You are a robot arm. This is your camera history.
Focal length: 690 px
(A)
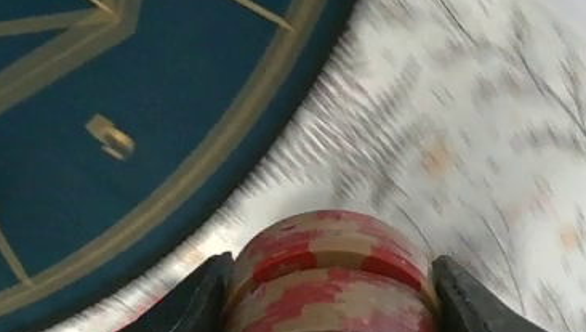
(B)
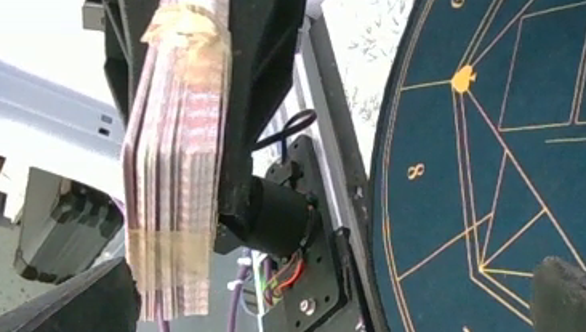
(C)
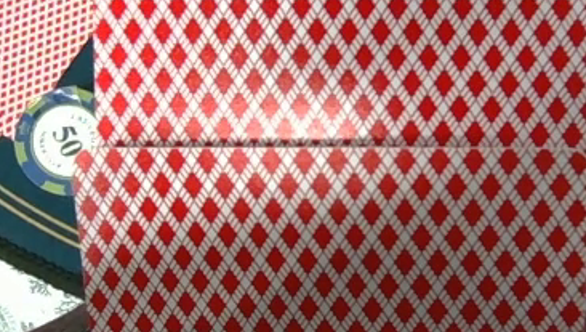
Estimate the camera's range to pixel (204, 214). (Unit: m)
0.087 m.

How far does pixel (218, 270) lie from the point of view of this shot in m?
0.087 m.

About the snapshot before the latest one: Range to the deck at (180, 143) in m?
0.150 m.

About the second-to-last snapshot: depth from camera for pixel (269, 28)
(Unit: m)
0.211 m.

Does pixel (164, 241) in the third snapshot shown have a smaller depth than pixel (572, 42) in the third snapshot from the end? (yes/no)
Yes.

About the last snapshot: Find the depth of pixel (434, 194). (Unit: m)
0.083 m.

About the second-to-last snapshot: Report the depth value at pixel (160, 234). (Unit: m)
0.158 m.

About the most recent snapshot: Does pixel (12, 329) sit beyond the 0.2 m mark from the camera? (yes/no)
Yes.

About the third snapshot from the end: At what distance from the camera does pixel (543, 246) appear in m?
0.329 m.

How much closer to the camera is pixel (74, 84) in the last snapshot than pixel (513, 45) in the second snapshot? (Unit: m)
0.208 m.

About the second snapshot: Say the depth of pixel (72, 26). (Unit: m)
0.377 m.

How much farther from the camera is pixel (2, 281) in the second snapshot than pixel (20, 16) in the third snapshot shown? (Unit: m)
2.006 m.

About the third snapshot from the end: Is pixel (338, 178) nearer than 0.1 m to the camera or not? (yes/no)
No.

